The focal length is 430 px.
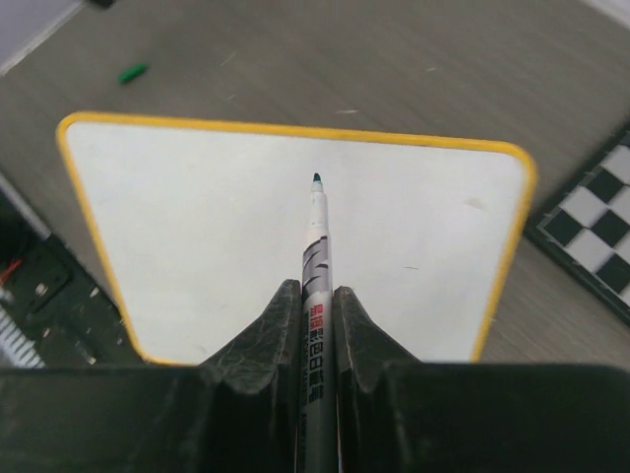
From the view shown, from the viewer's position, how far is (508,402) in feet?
0.107

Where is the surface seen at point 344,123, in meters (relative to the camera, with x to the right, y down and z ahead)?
(0.038, -0.145, 0.548)

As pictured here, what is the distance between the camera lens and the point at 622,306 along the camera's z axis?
1.414ft

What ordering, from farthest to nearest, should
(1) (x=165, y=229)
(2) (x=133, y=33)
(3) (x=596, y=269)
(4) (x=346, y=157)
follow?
1. (2) (x=133, y=33)
2. (3) (x=596, y=269)
3. (1) (x=165, y=229)
4. (4) (x=346, y=157)

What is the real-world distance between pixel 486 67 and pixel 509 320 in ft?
1.062

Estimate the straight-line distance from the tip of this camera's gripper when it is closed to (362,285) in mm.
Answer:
218

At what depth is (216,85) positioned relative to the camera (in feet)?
1.928

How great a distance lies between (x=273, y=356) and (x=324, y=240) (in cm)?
7.1

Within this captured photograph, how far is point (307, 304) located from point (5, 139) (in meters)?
0.663

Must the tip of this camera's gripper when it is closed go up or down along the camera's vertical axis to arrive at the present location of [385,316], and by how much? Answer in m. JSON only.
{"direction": "down", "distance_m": 0.052}

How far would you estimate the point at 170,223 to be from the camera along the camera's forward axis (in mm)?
358

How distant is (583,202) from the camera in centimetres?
46.6

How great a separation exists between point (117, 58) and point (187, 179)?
0.405 metres

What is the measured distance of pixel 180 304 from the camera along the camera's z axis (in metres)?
0.413

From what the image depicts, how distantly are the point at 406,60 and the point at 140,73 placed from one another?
1.215 feet

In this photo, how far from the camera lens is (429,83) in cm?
54.9

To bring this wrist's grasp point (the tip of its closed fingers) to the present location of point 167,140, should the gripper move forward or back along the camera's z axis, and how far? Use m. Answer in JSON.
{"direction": "forward", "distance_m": 0.165}

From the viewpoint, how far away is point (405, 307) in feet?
1.216

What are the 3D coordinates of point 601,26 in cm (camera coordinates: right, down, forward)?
(37.5, -27.5, 54.3)

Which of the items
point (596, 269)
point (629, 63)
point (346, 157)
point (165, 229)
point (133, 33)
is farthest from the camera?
point (133, 33)

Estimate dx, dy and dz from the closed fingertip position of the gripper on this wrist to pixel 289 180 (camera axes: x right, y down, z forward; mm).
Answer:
(-19, -61, 163)

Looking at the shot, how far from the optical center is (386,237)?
32.7 centimetres

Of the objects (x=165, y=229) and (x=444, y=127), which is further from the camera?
(x=444, y=127)

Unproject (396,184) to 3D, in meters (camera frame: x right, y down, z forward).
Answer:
(0.057, -0.036, 0.298)

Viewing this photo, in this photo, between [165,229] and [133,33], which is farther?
[133,33]

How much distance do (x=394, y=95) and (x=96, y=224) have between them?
1.256 feet

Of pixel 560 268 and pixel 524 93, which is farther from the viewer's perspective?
pixel 524 93
